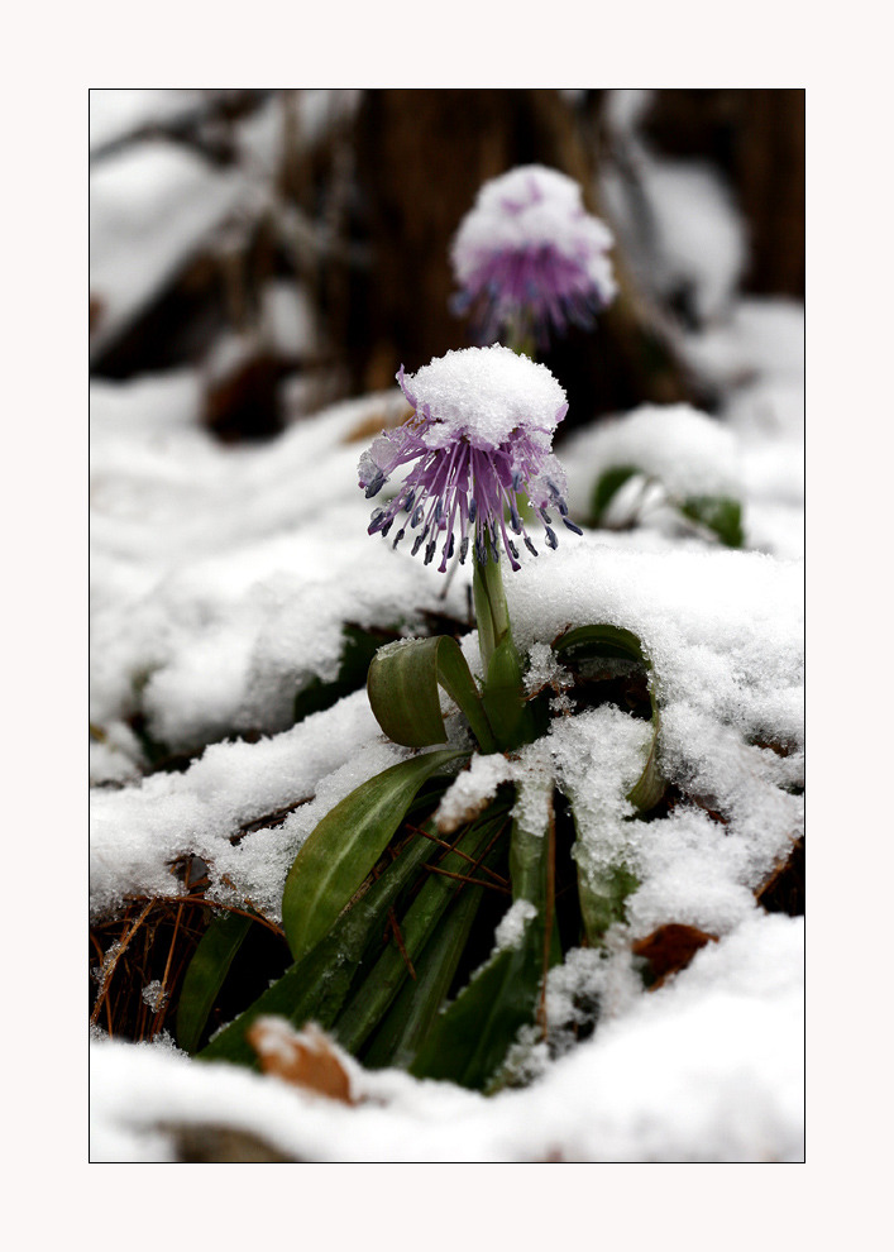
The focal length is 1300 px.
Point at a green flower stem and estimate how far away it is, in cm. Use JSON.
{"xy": [500, 662], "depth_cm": 28.7}
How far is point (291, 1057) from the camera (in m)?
0.24
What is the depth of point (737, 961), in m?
0.26
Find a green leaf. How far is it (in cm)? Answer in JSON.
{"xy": [498, 981], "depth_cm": 25.7}
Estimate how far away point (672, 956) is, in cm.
25.8
